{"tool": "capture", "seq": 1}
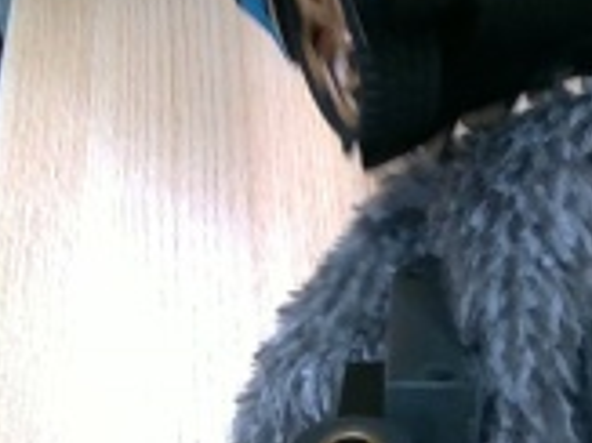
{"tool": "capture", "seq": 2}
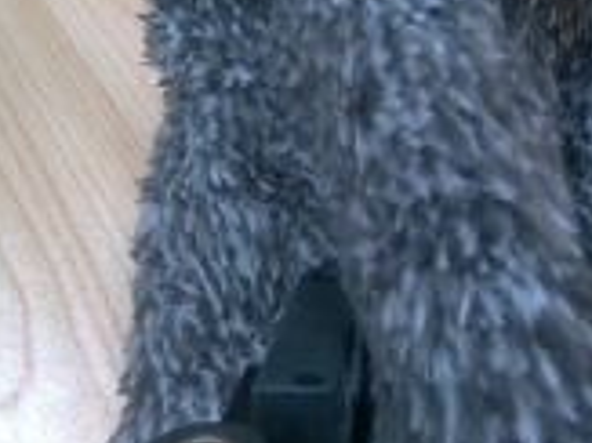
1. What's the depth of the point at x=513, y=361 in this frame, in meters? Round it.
0.06 meters
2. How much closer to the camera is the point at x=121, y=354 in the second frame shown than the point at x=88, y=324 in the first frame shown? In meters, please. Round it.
0.03 meters
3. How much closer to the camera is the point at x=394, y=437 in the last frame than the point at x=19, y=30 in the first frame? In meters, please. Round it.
0.15 meters
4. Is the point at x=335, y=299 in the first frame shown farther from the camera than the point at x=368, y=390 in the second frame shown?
yes
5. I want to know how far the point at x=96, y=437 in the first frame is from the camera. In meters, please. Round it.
0.15 meters
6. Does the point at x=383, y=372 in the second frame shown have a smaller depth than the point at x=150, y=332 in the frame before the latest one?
yes
